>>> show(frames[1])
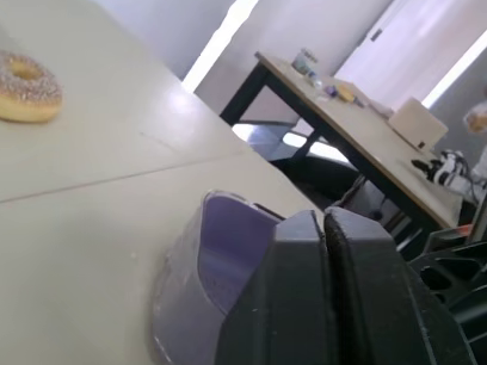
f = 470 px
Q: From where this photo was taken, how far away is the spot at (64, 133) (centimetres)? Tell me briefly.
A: Maybe 45.5 cm.
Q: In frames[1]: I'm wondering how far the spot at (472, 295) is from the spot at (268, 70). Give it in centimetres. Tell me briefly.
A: Looks like 131.7 cm.
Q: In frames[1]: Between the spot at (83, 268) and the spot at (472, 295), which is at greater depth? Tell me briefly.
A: the spot at (83, 268)
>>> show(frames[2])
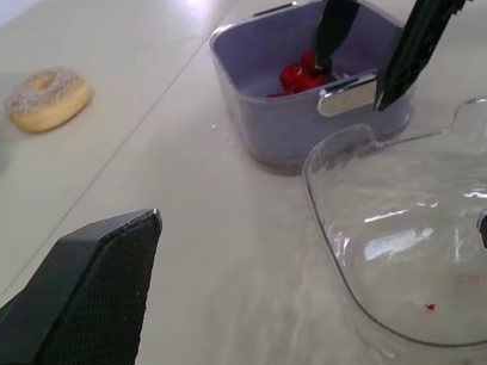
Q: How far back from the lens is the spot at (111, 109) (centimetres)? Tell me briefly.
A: That's 50.0 cm.
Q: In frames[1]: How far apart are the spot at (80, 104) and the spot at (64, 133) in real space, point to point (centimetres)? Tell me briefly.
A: Roughly 7.1 cm.
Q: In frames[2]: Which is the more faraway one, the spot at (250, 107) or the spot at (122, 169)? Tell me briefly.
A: The spot at (122, 169) is the farther one.
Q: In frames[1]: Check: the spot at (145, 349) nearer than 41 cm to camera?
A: Yes
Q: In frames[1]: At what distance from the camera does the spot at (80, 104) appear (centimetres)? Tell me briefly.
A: It's 51.6 cm away.
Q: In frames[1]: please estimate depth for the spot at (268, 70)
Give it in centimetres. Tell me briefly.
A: I'd estimate 137.9 cm.
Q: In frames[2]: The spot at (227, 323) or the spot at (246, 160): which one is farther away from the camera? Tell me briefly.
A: It would be the spot at (246, 160).
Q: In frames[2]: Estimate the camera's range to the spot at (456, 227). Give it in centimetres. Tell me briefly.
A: Around 29.0 cm.
